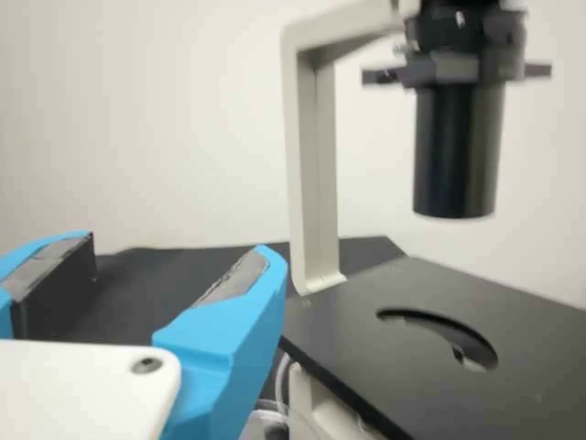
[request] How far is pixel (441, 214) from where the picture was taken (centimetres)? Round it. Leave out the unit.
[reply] 22
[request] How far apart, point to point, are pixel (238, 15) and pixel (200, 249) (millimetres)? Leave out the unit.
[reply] 410
